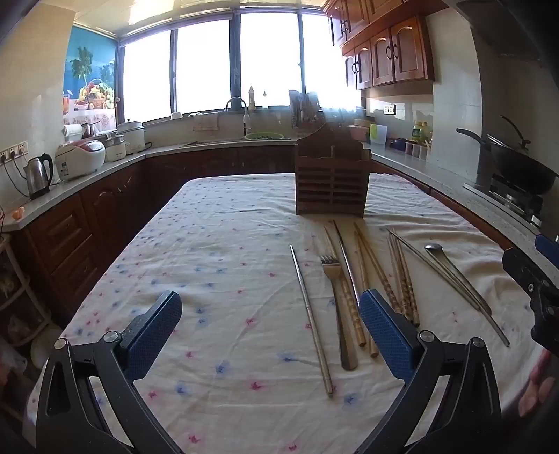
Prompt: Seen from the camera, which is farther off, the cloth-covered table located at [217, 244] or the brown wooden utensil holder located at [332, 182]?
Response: The more distant is the brown wooden utensil holder.

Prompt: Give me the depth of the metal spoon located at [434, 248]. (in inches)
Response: Roughly 11.6 inches from the viewpoint.

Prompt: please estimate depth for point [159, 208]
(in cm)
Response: Close to 156.9 centimeters.

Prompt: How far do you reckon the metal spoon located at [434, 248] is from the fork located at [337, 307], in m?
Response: I'd say 0.234 meters.

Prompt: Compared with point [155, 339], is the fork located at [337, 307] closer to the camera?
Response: No.

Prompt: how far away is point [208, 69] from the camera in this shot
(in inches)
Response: 66.9 inches from the camera.

